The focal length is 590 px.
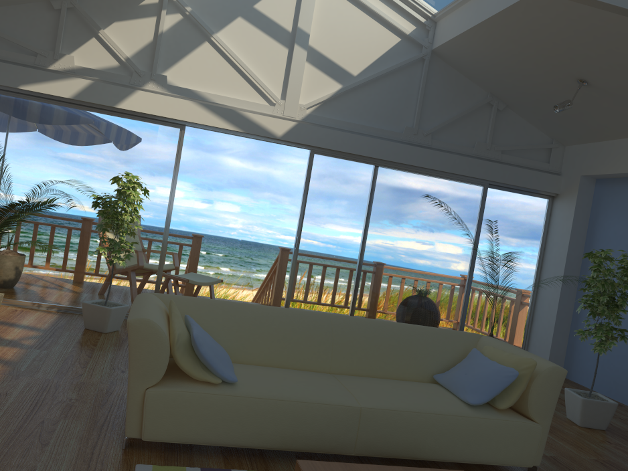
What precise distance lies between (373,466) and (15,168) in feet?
14.8

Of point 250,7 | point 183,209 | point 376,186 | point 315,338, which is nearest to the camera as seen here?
point 315,338

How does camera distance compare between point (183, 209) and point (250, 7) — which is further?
point (183, 209)

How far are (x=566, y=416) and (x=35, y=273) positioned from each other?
192 inches

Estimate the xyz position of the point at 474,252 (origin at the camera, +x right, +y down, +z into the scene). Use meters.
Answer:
(1.78, 0.19, 6.62)

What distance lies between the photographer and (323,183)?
617cm

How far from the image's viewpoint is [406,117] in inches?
251

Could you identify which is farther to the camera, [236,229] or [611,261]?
[236,229]

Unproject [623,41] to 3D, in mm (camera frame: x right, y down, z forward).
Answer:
(2369, -1483, 4573)

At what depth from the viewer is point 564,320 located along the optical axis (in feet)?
21.4

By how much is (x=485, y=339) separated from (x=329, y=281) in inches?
96.5

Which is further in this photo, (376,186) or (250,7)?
(376,186)

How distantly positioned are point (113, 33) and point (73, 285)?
2442 millimetres

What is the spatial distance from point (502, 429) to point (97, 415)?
7.24ft

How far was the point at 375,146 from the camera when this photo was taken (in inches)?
244

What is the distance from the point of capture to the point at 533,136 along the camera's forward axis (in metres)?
6.76

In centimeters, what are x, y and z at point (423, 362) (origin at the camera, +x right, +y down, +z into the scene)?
(70, 82, 383)

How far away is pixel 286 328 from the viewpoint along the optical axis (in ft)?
12.0

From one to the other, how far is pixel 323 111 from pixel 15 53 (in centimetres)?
294

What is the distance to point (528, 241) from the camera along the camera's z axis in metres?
6.85

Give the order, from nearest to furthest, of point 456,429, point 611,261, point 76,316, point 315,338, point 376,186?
point 456,429
point 315,338
point 611,261
point 76,316
point 376,186

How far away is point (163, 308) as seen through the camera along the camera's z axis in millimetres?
3335

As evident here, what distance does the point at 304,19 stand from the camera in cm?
599
